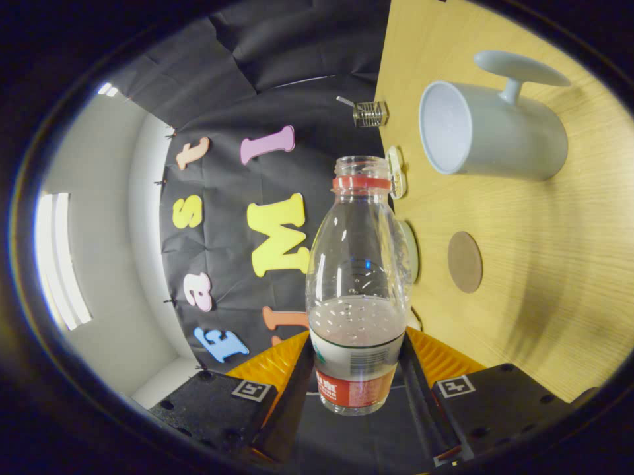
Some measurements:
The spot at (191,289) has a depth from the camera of 105 cm.
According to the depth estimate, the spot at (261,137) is 91 cm from the camera.
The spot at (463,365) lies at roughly 7 cm from the camera.
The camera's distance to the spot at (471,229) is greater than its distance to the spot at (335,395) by 12 cm.
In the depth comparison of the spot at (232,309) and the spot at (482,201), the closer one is the spot at (482,201).
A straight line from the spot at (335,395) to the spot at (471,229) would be 26 cm long.
